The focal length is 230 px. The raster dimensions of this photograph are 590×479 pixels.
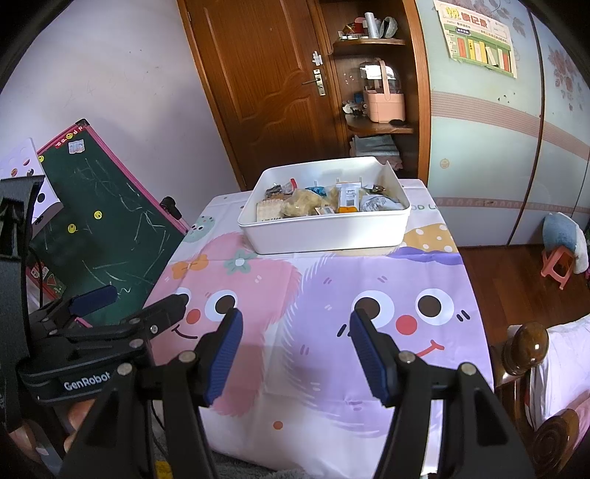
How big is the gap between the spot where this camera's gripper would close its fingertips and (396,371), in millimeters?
70

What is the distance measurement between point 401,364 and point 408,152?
1.139m

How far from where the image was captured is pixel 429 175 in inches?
34.16

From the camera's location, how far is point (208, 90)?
121.1 centimetres

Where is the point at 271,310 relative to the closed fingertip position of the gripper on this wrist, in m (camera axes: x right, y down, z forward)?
(-0.041, 0.055, 0.229)

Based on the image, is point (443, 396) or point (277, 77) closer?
point (443, 396)

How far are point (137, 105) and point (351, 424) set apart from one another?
136.2cm

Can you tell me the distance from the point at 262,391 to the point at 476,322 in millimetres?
330

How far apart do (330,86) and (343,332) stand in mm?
1451

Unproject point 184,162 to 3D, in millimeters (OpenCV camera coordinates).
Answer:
(-662, -543, 1140)

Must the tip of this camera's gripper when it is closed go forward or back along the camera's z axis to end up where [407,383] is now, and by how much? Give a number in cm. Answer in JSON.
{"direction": "back", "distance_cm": 6.7}

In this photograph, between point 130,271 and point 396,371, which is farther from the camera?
point 130,271

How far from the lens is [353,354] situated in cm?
27.6

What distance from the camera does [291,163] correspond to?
5.278 feet

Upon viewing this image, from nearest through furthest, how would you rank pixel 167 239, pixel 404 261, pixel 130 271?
1. pixel 404 261
2. pixel 130 271
3. pixel 167 239

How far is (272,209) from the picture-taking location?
0.471 m

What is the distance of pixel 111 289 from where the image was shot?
6.51 inches

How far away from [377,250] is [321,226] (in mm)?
117

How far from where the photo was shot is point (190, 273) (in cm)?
46.8

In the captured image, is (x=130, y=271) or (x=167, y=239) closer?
(x=130, y=271)

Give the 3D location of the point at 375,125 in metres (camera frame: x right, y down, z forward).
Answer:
(0.368, -0.596, 0.874)

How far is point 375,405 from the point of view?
0.219 metres

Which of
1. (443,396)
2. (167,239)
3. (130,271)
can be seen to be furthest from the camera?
(167,239)

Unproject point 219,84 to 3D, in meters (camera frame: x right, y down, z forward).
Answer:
(-0.535, -1.193, 1.190)

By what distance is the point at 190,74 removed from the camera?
1029mm

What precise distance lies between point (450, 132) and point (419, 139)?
16.0cm

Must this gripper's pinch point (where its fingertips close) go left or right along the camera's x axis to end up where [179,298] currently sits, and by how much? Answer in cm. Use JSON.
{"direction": "left", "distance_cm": 8.0}
